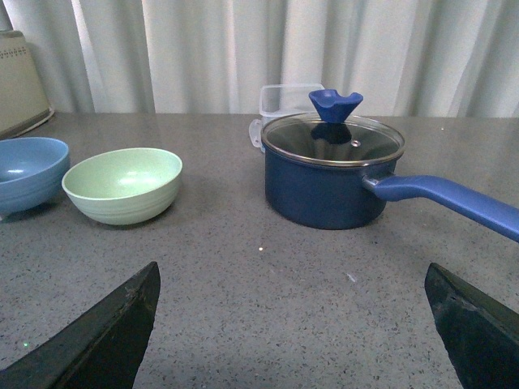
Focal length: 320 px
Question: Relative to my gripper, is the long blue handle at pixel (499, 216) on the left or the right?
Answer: right

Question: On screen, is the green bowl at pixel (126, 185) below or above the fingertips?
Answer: above

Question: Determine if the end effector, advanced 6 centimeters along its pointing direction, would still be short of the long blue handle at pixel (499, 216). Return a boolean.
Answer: true

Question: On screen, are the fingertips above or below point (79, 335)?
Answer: above

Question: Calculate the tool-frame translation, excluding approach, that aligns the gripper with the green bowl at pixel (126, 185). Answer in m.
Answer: 0.191 meters to the left, 0.136 meters down

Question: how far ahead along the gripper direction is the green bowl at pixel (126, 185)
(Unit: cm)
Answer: roughly 31.4 centimeters

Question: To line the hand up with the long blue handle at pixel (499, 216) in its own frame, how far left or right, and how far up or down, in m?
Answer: 0.166 meters to the right, 0.058 meters down

